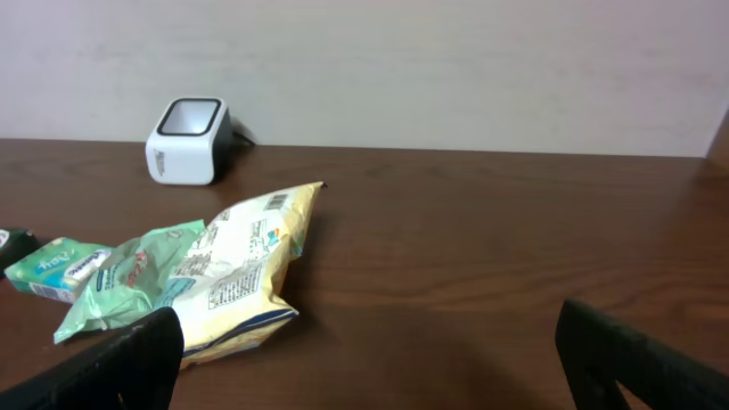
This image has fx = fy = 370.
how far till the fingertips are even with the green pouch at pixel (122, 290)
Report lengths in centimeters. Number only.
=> 15.1
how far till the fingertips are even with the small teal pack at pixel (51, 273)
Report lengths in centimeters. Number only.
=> 18.0
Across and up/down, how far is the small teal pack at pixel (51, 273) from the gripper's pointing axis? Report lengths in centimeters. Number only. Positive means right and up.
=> [-26.0, -11.0]
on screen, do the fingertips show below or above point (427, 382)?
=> above
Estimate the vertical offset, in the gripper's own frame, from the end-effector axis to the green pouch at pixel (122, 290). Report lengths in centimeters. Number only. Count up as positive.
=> -10.4
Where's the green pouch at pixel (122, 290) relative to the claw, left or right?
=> left
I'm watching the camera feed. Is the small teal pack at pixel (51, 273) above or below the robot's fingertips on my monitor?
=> above
